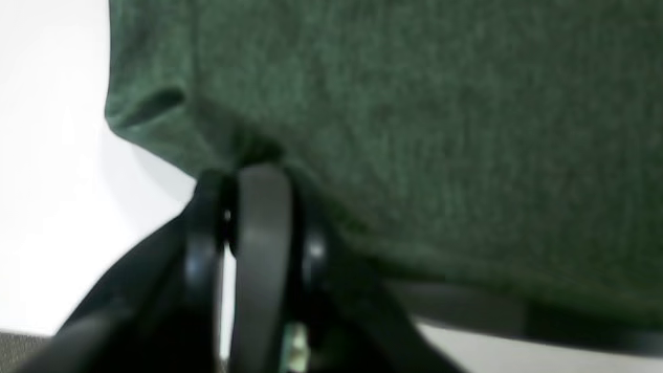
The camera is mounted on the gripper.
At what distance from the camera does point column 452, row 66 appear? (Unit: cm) 16
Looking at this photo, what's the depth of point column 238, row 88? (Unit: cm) 15
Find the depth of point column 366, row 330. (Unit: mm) 75
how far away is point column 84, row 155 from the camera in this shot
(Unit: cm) 14
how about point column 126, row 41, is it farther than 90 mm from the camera Yes
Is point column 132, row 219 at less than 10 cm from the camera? No
